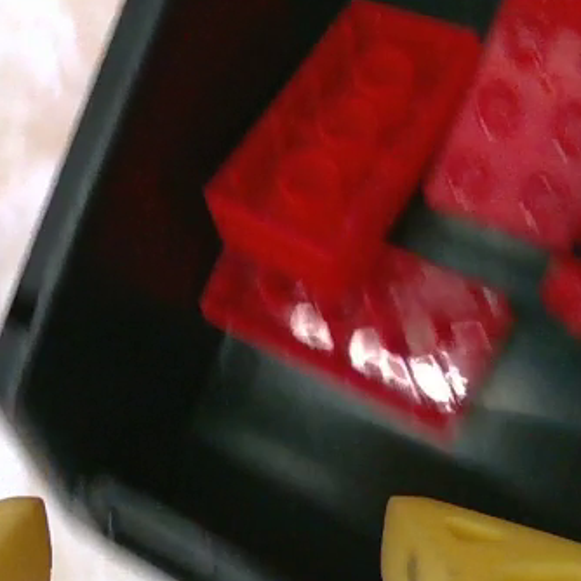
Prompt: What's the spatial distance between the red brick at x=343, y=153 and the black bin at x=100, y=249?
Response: 0.058 metres.

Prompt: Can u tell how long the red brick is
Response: 0.070 metres.

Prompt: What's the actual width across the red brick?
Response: 0.038 metres.

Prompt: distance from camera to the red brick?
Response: 0.151 metres.

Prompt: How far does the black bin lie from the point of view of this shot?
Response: 0.138 metres.

